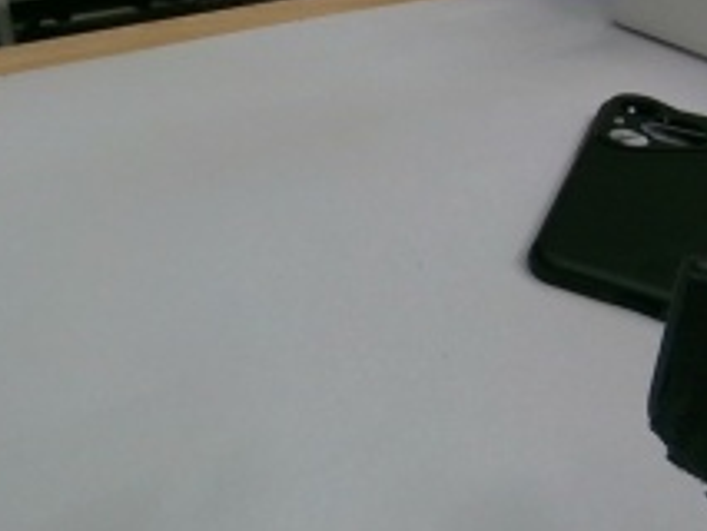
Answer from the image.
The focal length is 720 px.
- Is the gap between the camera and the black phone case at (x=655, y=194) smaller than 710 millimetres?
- yes
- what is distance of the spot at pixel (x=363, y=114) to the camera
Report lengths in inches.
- approx. 14.9 inches
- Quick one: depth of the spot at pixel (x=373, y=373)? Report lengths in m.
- approx. 0.236 metres
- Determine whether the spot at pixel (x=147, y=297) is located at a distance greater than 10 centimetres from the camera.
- yes
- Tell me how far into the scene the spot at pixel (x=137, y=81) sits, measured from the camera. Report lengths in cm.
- approx. 39.0 centimetres
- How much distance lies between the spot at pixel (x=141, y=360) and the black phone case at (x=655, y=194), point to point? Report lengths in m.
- approx. 0.221 metres
